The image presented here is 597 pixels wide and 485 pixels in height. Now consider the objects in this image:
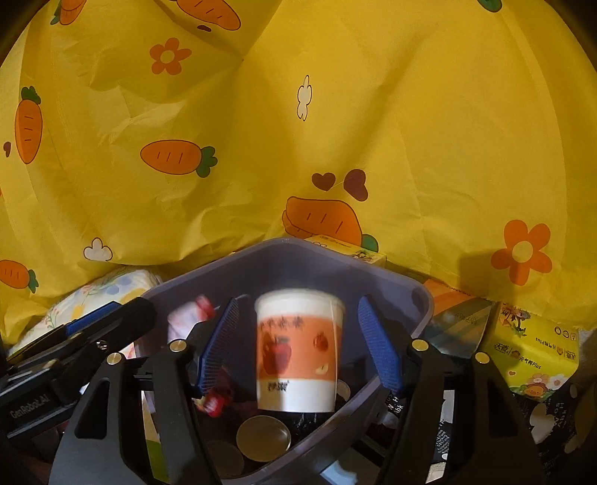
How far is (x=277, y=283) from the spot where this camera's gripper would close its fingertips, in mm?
210

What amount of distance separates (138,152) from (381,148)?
45.2 centimetres

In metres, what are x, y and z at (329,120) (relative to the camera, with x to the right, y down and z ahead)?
(0.044, -0.167, 0.276)

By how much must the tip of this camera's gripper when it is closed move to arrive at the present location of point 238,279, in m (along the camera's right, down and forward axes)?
(-0.079, 0.011, 0.169)

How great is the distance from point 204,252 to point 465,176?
1.680 ft

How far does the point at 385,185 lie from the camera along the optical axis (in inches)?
11.36

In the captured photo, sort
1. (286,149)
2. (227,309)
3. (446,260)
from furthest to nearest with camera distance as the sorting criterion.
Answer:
(286,149) > (446,260) > (227,309)

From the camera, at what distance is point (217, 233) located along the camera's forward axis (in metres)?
0.508

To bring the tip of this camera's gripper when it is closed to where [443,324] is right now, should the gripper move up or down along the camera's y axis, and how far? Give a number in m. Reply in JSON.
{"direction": "down", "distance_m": 0.056}

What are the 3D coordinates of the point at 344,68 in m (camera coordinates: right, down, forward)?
(0.059, -0.221, 0.223)

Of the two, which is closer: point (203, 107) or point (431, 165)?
point (431, 165)

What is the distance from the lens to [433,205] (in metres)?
0.245

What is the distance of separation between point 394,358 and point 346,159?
282mm

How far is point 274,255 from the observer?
320mm

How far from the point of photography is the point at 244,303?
12.06 inches

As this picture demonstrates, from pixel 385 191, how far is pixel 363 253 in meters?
0.113

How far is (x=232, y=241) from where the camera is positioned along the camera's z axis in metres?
0.529

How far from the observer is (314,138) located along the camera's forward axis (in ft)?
1.006

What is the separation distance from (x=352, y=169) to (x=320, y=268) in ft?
0.486

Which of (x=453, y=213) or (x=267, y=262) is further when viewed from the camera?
(x=267, y=262)

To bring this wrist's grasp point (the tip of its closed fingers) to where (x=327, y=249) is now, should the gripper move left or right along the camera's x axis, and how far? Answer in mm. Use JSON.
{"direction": "right", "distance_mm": 35}

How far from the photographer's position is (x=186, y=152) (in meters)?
0.412

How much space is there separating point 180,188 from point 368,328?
1.550 ft

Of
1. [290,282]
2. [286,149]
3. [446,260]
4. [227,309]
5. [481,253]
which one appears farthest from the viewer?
[286,149]

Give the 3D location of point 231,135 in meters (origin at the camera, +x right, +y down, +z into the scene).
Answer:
(-0.140, -0.232, 0.435)

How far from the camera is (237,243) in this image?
1.755 ft

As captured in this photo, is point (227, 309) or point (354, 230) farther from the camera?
point (354, 230)
